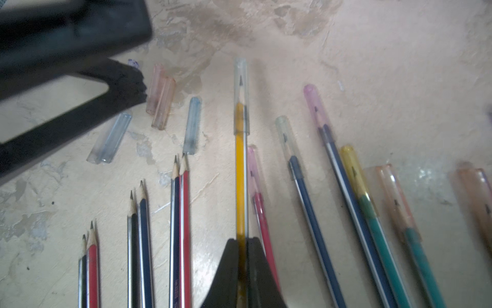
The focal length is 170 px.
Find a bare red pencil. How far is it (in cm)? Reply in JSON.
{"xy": [185, 289], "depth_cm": 12.6}
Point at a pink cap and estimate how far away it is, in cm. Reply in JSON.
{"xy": [315, 104], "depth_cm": 13.8}
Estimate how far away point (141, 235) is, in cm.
13.9
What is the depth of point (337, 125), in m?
0.136
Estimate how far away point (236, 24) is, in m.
0.172
